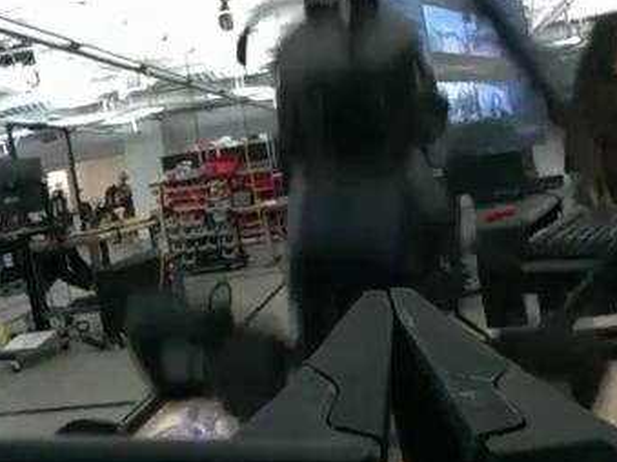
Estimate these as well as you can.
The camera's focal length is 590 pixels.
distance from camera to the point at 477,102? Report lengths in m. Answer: The camera is 1.3 m from the point at 477,102.
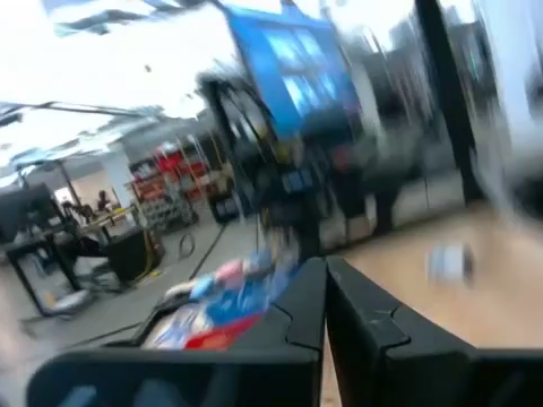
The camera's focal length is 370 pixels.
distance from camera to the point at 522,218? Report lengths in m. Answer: The camera is 0.6 m from the point at 522,218.
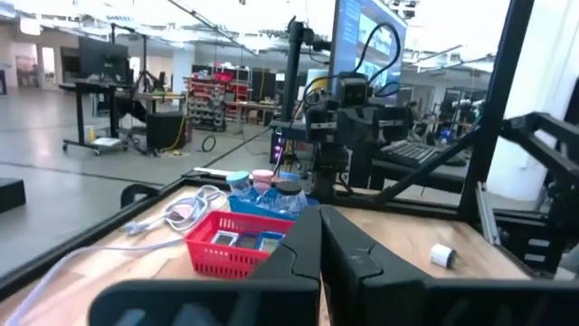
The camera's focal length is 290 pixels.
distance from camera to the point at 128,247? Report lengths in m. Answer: The camera is 0.4 m from the point at 128,247.
